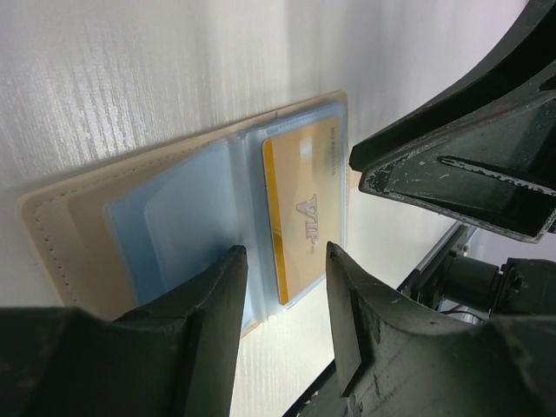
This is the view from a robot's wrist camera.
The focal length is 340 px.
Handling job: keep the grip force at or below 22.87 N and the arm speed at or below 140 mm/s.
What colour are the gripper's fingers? The gripper's fingers are black.
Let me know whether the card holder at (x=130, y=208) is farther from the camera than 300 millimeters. No
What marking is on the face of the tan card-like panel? A small, faint logo
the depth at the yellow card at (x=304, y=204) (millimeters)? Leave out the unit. 172
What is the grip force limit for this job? The grip force limit is 22.87 N.
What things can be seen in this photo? A flat layered item, a card-like panel, black gripper parts and a pale surface
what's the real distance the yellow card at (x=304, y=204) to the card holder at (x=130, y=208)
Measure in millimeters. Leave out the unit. 87
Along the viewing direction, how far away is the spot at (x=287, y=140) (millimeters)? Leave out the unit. 153
